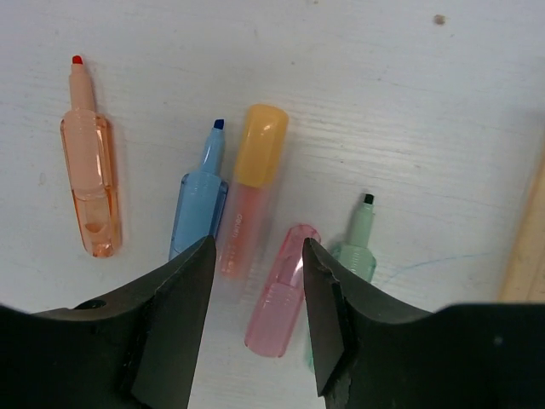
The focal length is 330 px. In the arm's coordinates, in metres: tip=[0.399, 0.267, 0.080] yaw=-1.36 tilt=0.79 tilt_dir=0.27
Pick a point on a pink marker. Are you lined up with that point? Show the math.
Pink marker: pixel (277, 310)
Spot straight below the gripper: (267, 227)
Gap right in the image: about 0.007 m
Gap up in the image: about -0.050 m
Image right, in the arm's axes = (cos(yaw), sin(yaw)) = (cos(-1.36), sin(-1.36)) = (0.209, -0.978)
Image up, in the arm's axes = (-sin(yaw), cos(yaw)) = (0.978, 0.209)
Move = gap right * image right + gap up * image up = 0.007 * (0.209, -0.978) + (-0.050) * (0.978, 0.209) = (-0.047, -0.017) m
Goal = tip + move = (0.399, 0.267) + (-0.047, -0.017) = (0.352, 0.250) m
Length of the move = sqrt((-0.047)^2 + (-0.017)^2) = 0.050 m
Lined up (within 0.02 m)? 0.050 >= 0.02, so no
